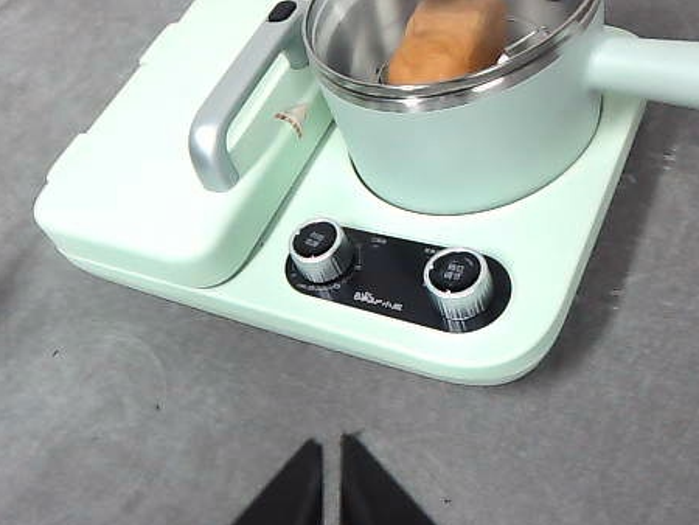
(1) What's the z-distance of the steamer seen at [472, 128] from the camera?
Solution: 35.0cm
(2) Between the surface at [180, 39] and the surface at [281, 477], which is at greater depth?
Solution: the surface at [180, 39]
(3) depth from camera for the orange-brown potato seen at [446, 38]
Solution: 36.9cm
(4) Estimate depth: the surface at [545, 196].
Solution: 39.2cm
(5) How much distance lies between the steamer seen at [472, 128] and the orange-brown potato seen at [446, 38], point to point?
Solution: 5.4cm
